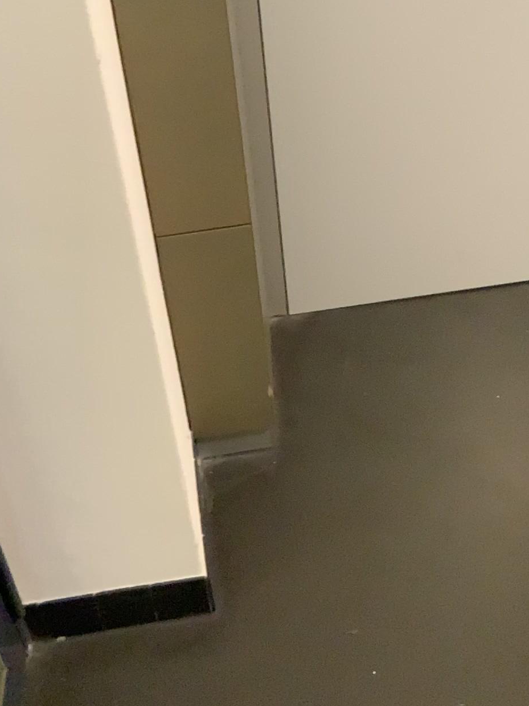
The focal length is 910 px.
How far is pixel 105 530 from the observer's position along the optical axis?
157cm

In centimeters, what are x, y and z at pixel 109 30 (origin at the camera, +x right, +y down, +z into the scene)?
(-20, -42, 115)

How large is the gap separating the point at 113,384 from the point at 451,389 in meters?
1.00

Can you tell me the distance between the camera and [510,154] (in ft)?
7.22

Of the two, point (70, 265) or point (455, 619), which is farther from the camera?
point (455, 619)

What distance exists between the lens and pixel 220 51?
148cm

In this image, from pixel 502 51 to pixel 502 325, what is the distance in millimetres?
678

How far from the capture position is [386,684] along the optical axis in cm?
156

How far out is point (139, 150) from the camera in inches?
61.3

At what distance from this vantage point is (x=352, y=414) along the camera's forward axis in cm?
210

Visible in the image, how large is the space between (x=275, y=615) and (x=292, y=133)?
3.52 ft

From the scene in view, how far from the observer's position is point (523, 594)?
1.67 metres

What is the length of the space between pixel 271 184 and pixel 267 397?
532 mm

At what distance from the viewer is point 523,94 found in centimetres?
210

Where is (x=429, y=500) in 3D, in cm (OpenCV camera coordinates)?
(33, 30, 187)

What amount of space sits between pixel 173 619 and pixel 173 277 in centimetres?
62

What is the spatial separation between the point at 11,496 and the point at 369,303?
3.93 feet

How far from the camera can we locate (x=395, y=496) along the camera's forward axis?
74.4 inches

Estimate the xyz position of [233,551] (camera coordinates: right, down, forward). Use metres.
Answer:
(-0.06, 0.39, 1.82)
